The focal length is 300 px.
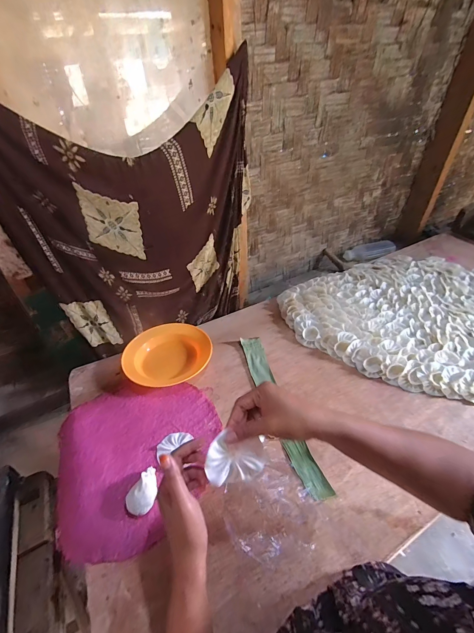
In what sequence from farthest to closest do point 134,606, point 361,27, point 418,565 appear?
point 418,565 → point 361,27 → point 134,606

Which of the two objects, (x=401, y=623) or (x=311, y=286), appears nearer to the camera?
(x=401, y=623)

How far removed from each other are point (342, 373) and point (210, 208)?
1.684ft

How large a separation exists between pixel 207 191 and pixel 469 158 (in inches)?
48.51

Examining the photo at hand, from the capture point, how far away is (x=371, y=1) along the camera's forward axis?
0.718m

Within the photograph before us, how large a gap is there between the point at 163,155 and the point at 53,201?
8.99 inches

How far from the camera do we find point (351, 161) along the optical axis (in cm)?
101.7

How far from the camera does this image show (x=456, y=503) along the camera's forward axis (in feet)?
1.126

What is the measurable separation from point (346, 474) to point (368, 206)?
3.352 feet

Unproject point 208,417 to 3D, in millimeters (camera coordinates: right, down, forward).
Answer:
(-60, 217, 635)

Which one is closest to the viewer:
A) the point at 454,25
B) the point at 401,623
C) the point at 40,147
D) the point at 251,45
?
the point at 401,623

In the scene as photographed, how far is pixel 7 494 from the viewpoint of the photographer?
1.981ft

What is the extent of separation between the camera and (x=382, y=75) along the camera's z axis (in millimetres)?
845

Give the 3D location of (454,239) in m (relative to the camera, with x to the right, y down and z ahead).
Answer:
(0.830, -0.294, 1.119)

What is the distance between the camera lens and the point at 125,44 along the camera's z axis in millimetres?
555

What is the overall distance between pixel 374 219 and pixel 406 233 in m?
0.208

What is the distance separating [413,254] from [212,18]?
3.292ft

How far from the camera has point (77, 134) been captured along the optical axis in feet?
1.964

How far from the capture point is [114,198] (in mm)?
601

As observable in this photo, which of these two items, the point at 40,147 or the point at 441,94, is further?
the point at 441,94

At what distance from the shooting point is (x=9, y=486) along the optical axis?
0.617m

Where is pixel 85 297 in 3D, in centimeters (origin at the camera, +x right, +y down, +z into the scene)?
(-34.7, -4.3, 68.2)

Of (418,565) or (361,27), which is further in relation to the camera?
(418,565)
